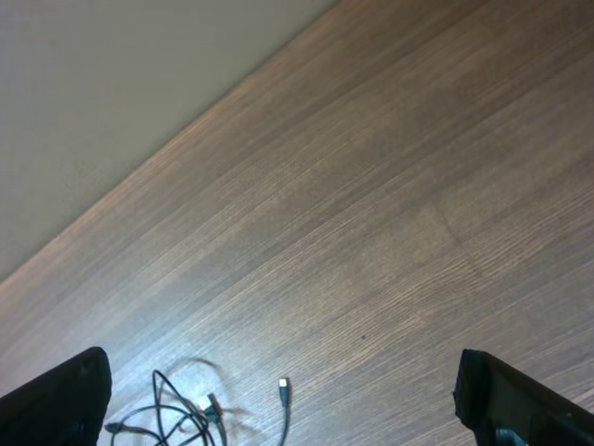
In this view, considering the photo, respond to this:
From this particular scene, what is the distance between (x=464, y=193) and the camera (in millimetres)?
426

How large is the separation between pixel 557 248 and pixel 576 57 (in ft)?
0.67

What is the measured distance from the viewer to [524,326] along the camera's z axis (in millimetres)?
383

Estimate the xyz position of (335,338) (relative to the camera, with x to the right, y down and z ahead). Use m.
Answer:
(0.042, 0.126, 0.436)

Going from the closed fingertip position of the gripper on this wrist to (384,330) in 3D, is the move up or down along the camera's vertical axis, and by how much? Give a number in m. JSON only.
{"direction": "down", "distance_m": 0.078}

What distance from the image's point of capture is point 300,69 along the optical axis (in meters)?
0.52

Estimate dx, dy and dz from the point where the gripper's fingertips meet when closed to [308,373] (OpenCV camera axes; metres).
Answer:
(0.015, 0.130, 0.343)

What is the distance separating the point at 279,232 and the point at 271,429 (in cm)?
22.0

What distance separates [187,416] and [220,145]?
13.44 inches

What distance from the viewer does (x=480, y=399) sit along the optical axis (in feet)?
0.29

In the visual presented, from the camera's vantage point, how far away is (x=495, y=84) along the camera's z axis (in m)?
0.44

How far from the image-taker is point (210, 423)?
18.16 inches

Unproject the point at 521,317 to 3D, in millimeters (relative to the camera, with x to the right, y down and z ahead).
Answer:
(215, 91, 385)

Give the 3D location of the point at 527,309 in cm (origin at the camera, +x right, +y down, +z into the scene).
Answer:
(22.1, 8.2, 38.5)

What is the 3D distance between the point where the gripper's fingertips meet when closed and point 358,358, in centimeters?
35.3

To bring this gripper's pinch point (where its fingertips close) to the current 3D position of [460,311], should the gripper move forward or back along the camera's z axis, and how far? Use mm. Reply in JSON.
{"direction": "forward", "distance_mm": 308}

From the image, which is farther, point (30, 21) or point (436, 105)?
point (436, 105)

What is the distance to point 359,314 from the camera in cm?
43.4

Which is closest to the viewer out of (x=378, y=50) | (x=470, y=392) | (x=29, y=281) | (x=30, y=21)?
(x=470, y=392)

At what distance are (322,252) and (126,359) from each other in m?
0.29

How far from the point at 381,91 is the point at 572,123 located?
0.20 m

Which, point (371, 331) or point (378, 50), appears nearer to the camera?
point (371, 331)

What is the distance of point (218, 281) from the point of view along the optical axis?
0.50 metres

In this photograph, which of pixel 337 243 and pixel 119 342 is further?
pixel 119 342

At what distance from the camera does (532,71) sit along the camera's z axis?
16.93 inches

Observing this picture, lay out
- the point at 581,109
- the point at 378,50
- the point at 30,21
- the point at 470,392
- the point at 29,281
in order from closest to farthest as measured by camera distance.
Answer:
1. the point at 470,392
2. the point at 30,21
3. the point at 581,109
4. the point at 378,50
5. the point at 29,281

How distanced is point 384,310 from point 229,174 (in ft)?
0.85
